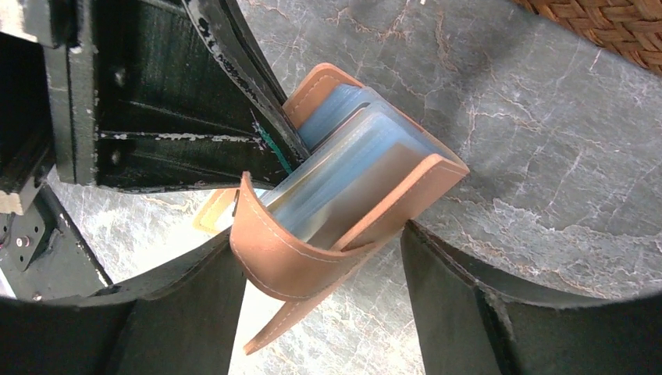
camera depth of the brown woven divided basket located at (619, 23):
11.5 cm
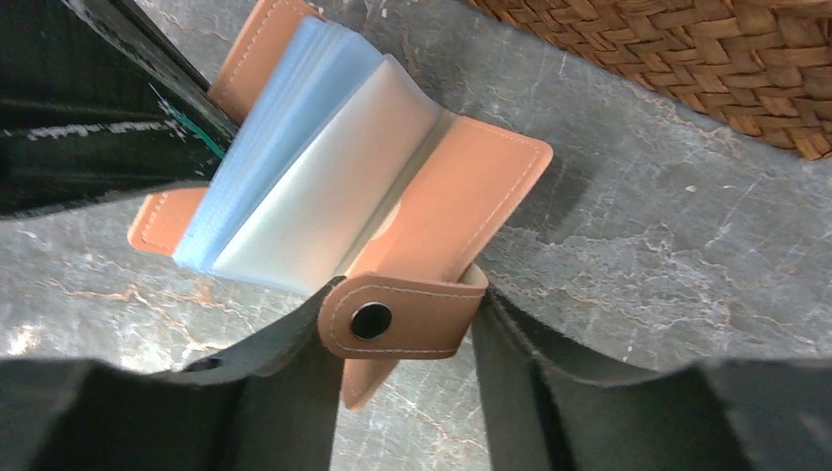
camera depth of the brown woven divided basket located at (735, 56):
11.5 cm
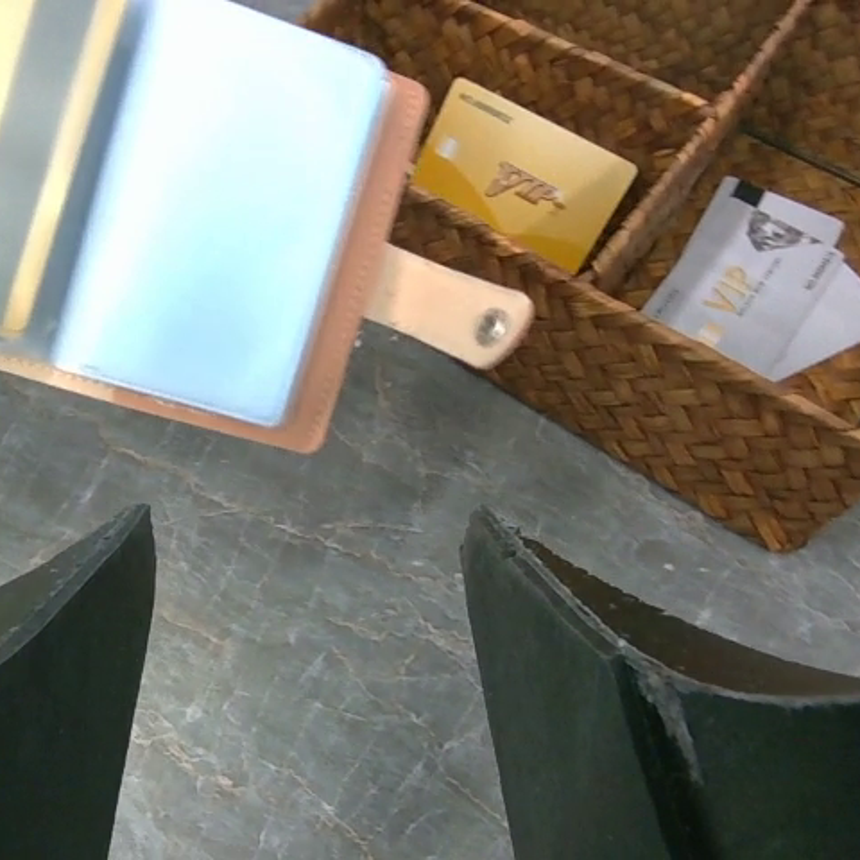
camera depth of the gold card located at (507, 165):
32.7 cm
